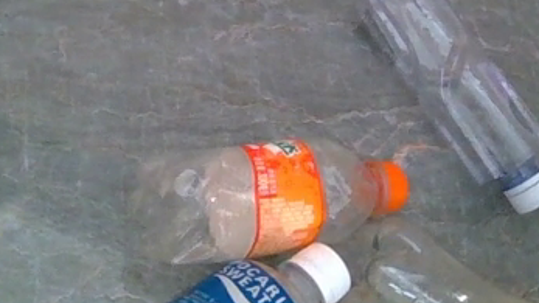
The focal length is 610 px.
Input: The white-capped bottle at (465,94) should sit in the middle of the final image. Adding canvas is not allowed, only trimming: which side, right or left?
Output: left
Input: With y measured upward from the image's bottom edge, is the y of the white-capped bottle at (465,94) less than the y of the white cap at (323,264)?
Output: no
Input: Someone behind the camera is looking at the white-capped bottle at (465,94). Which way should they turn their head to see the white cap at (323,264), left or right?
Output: left
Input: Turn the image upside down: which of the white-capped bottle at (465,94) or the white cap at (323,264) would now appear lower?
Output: the white-capped bottle
